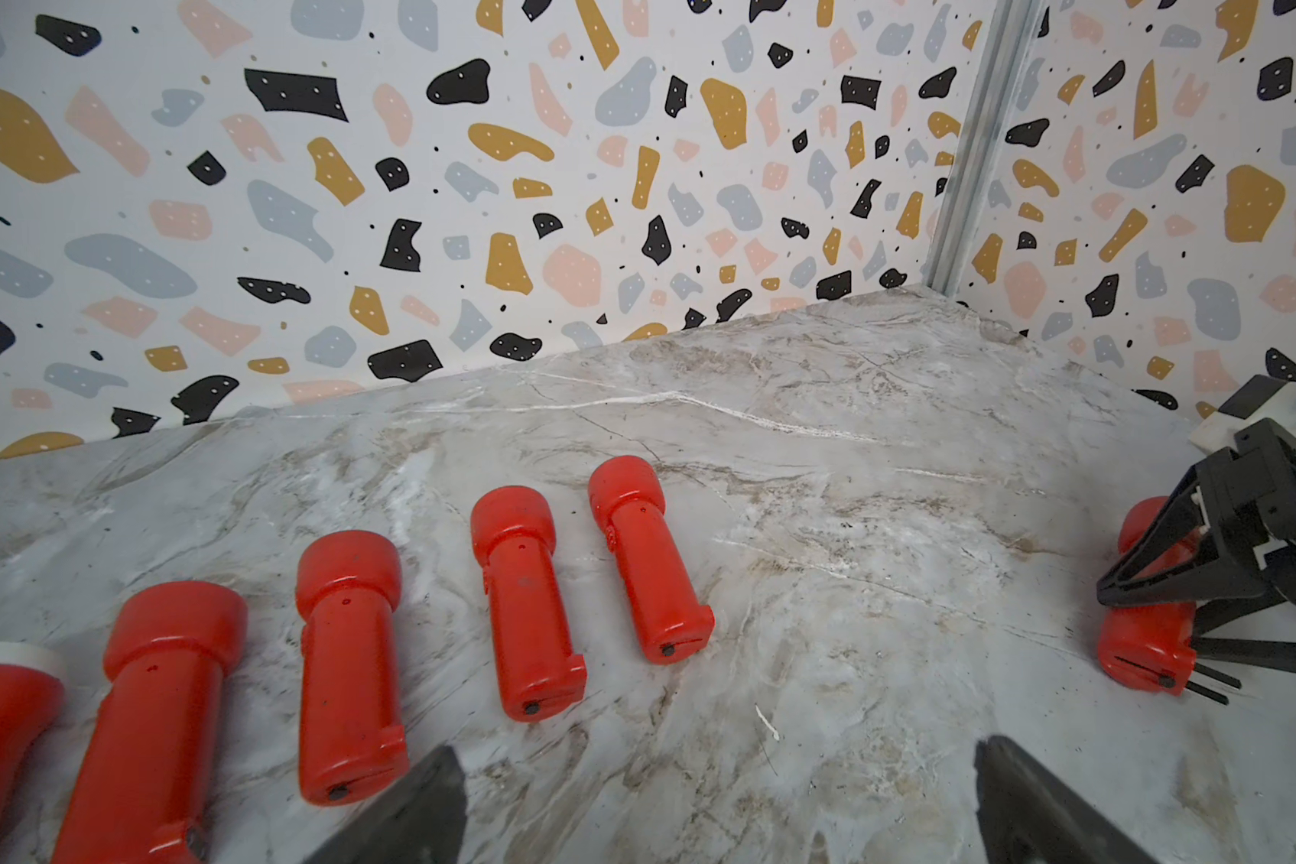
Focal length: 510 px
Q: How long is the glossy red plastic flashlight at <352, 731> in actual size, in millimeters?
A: 121 mm.
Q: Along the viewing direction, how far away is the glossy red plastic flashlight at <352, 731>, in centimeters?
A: 20.8 cm.
